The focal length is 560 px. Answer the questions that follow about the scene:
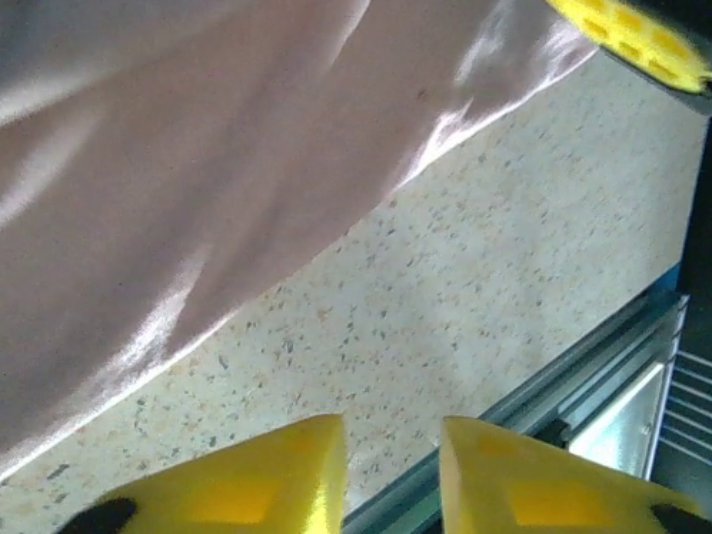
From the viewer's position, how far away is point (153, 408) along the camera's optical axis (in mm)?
178

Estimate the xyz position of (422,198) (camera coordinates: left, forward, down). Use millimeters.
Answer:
(-28, 228, -28)

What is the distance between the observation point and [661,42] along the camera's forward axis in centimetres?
12.4

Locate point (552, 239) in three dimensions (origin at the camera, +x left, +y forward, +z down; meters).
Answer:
(-0.112, 0.311, -0.015)

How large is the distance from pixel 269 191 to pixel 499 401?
0.699 feet

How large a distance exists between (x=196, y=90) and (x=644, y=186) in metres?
0.331

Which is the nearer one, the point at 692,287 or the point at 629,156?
the point at 629,156

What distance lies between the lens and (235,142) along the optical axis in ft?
0.545

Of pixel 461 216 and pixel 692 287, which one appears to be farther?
pixel 692 287

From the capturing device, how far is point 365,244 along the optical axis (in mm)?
215

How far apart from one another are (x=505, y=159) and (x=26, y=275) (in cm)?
19.9

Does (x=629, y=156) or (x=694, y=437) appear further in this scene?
(x=694, y=437)

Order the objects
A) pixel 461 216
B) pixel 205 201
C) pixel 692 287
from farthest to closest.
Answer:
pixel 692 287 > pixel 461 216 > pixel 205 201

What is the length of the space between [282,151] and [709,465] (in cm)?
56.0

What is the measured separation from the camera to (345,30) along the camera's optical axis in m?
0.179

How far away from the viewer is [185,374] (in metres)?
0.181

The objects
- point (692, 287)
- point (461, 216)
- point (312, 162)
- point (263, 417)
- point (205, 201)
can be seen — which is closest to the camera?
point (205, 201)

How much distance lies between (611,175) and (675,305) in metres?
0.225

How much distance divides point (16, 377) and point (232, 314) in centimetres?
6.1

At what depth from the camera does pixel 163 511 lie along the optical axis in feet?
0.211

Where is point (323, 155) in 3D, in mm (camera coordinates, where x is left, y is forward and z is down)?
(11, 189, -38)

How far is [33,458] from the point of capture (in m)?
0.158

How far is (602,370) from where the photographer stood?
16.88 inches
